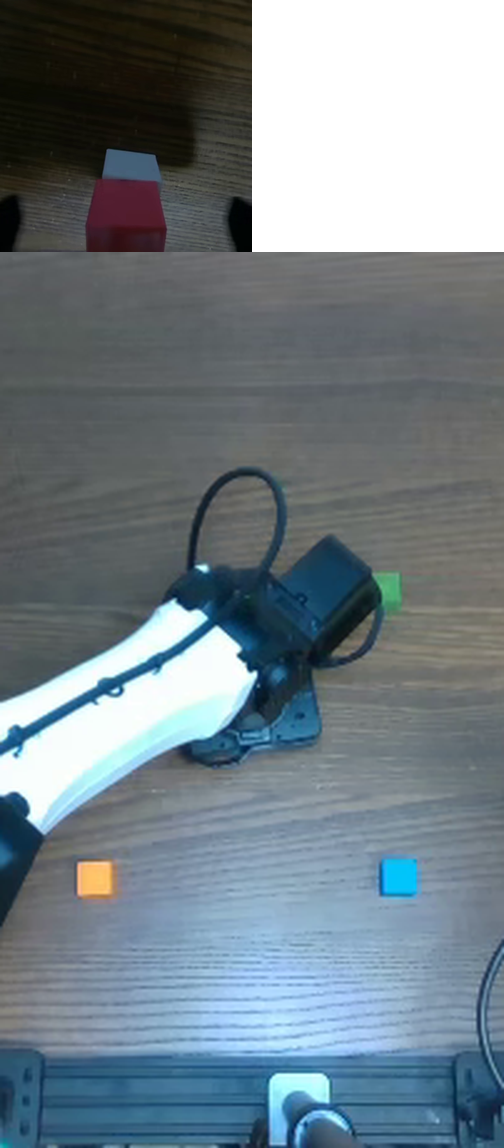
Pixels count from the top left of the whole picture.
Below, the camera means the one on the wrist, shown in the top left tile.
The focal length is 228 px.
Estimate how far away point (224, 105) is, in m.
0.112
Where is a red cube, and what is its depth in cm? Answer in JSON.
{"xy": [126, 213], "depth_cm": 8.4}
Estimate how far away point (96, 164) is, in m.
0.122
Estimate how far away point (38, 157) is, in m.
0.121
